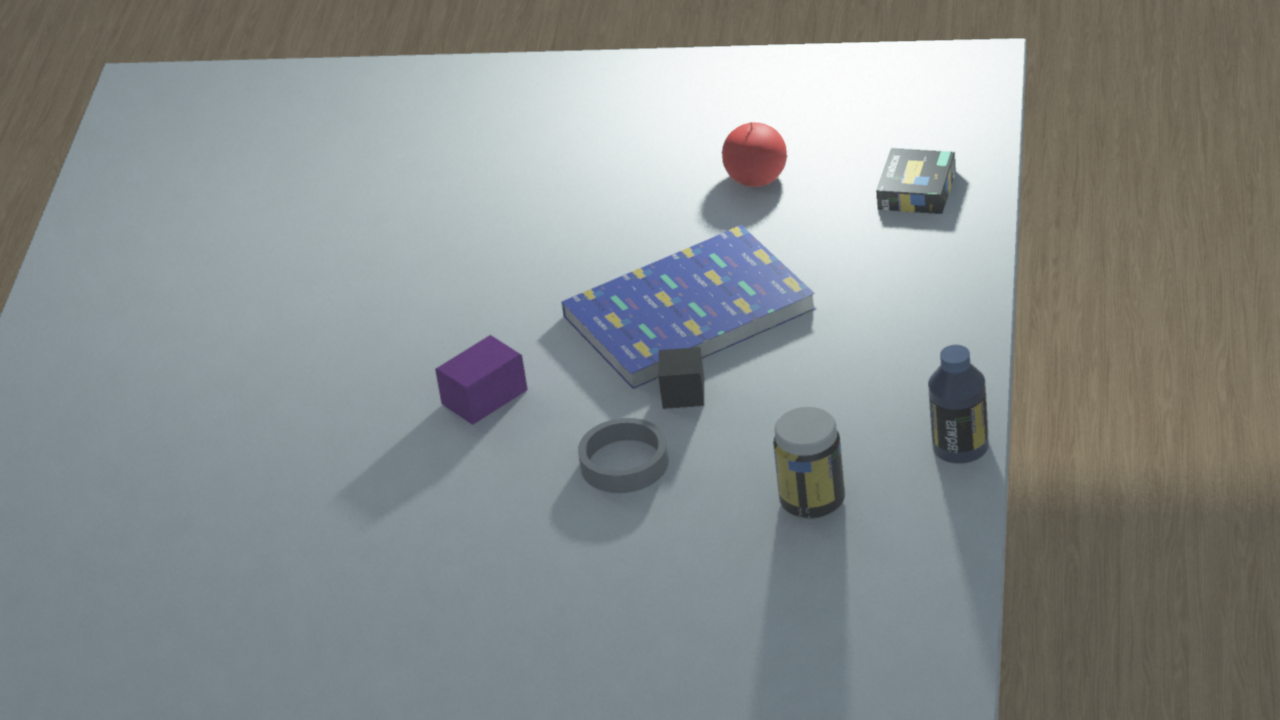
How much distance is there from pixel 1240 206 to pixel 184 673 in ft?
7.617

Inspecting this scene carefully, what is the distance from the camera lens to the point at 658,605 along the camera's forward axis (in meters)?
3.343

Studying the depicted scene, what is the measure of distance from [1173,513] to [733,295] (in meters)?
1.159

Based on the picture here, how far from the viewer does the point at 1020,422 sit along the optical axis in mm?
4805

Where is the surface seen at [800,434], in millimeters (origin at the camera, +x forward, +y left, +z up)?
(3369, -159, -74)

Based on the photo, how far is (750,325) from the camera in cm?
365.2

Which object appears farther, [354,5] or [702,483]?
[354,5]

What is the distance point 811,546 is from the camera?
133.35 inches

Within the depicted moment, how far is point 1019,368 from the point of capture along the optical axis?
16.075 feet

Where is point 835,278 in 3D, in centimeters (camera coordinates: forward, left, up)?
(372.6, -21.4, 8.9)

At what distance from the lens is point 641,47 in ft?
18.580

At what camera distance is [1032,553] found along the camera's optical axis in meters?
4.589

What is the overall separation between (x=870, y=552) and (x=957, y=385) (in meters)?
0.192

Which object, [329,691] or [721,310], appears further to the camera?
[721,310]

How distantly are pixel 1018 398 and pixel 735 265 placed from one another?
121.2 cm

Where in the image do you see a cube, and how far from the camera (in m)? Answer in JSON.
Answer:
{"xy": [681, 377], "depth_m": 3.554}

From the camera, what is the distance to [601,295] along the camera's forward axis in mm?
3711

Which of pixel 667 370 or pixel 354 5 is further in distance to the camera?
pixel 354 5
